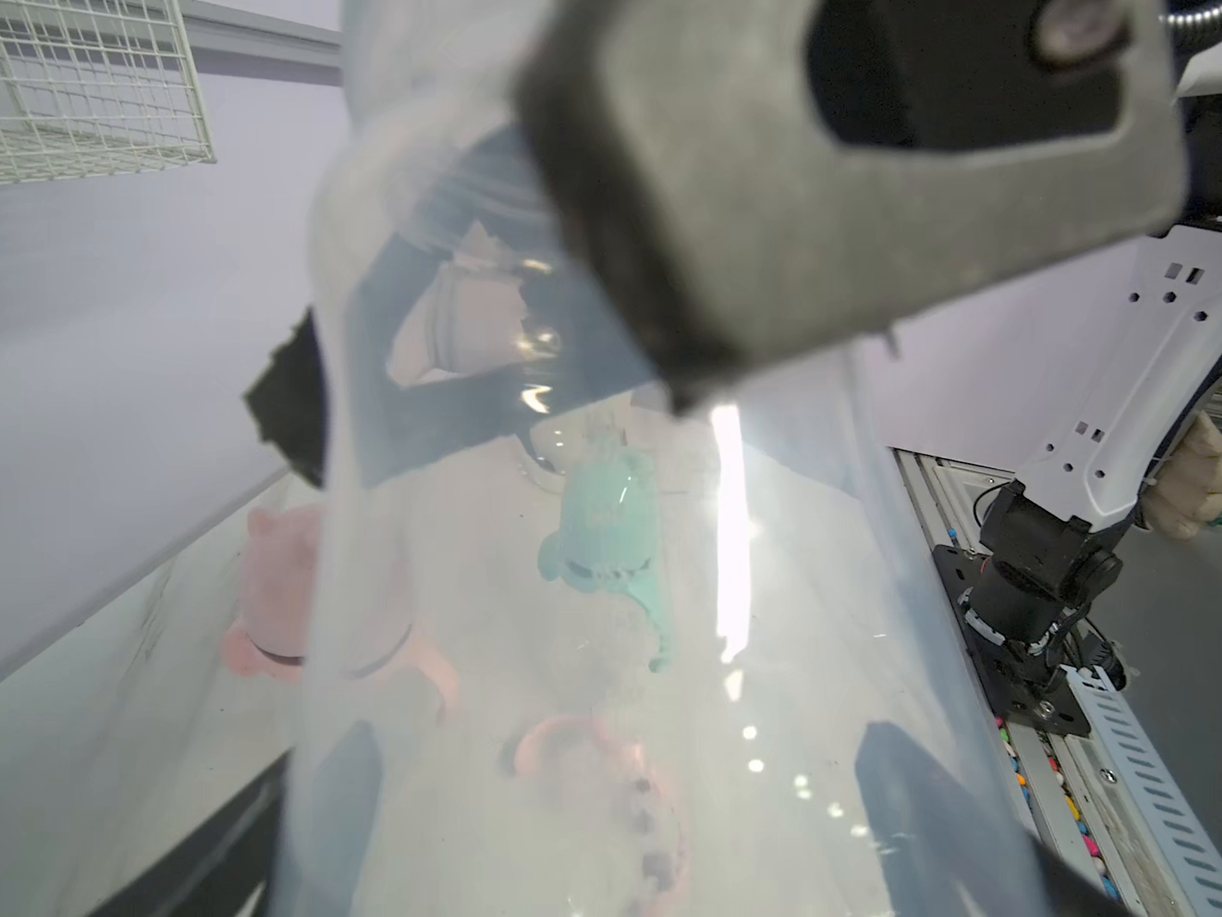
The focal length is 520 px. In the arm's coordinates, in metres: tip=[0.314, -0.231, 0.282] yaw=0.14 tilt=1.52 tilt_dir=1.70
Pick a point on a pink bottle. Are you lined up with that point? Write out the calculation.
Pink bottle: at (271, 587)
Going straight down, the gripper lands: below the picture
Offset right in the picture ≈ -0.157 m
Offset up in the picture ≈ 0.124 m
Picture right, in the arm's axes = (cos(yaw), sin(yaw)) = (cos(0.14), sin(0.14)) = (0.990, 0.140)
Picture up, in the arm's axes = (-sin(yaw), cos(yaw)) = (-0.140, 0.990)
Move = offset right × picture right + offset up × picture up = -0.157 × (0.990, 0.140) + 0.124 × (-0.140, 0.990) = (-0.173, 0.101) m
Target = tip + move = (0.314, -0.231) + (-0.173, 0.101) = (0.141, -0.130) m
Distance to move = √((-0.173)² + 0.101²) = 0.200 m
Lined up (within 0.02 m)? 0.200 ≥ 0.02, so no
